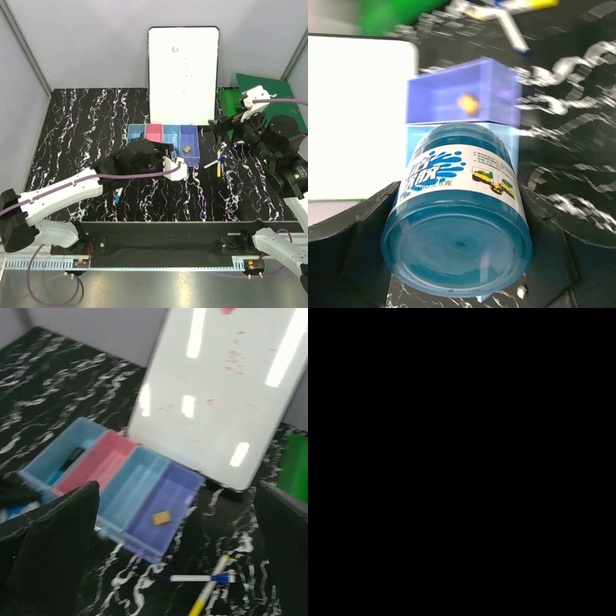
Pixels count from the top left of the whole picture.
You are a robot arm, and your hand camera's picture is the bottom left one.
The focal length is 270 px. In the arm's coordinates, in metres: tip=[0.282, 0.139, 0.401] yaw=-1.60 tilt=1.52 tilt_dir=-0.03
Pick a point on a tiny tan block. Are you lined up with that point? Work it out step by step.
Tiny tan block: pixel (162, 517)
Where the gripper would land if lowered vertically: (162, 603)
Offset right in the image ≈ -0.005 m
Offset up in the image ≈ 0.142 m
Image right, in the arm's axes = (cos(yaw), sin(yaw)) = (cos(-1.60), sin(-1.60)) = (-0.029, -1.000)
Image up, in the arm's axes = (-sin(yaw), cos(yaw)) = (1.000, -0.029)
Move = offset right × image right + offset up × image up = -0.005 × (-0.029, -1.000) + 0.142 × (1.000, -0.029) = (0.142, 0.001) m
New position = tip + move = (0.282, 0.139) + (0.142, 0.001) = (0.424, 0.140) m
Distance to move = √(0.142² + 0.001²) = 0.142 m
Lined up (within 0.02 m)? 0.142 ≥ 0.02, so no
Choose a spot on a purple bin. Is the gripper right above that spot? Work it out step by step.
Purple bin: pixel (169, 494)
Where the gripper would land if lowered vertically: (162, 603)
Offset right in the image ≈ 0.007 m
Offset up in the image ≈ 0.200 m
Image right, in the arm's axes = (cos(yaw), sin(yaw)) = (cos(-1.60), sin(-1.60)) = (-0.029, -1.000)
Image up, in the arm's axes = (-sin(yaw), cos(yaw)) = (1.000, -0.029)
Move = offset right × image right + offset up × image up = 0.007 × (-0.029, -1.000) + 0.200 × (1.000, -0.029) = (0.200, -0.013) m
New position = tip + move = (0.282, 0.139) + (0.200, -0.013) = (0.482, 0.126) m
Distance to move = √(0.200² + (-0.013)²) = 0.200 m
Lined up (within 0.02 m)? 0.200 ≥ 0.02, so no
